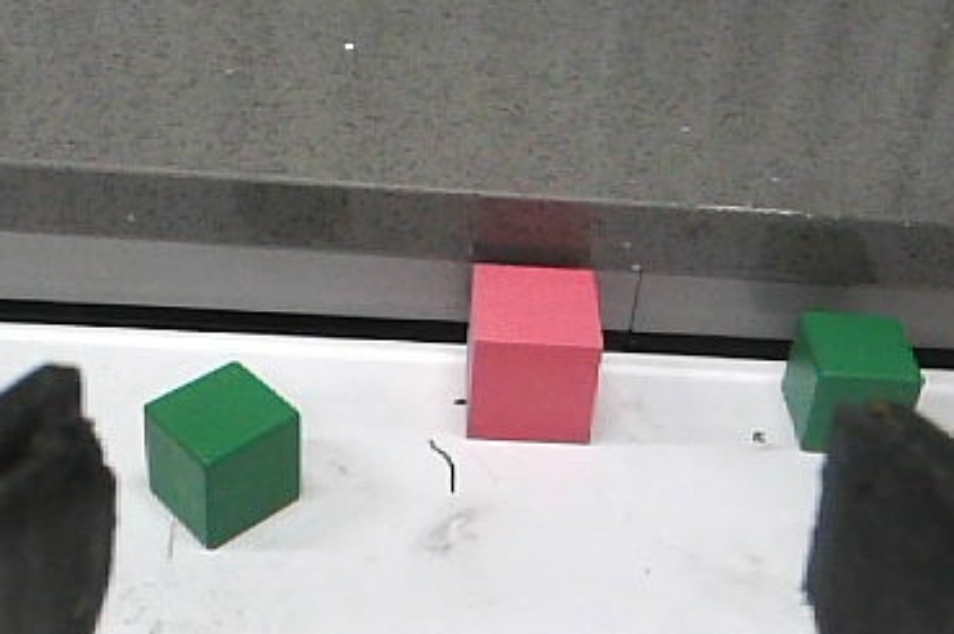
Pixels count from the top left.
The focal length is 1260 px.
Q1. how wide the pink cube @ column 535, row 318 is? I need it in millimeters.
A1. 60

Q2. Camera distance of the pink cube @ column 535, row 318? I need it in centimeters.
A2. 59

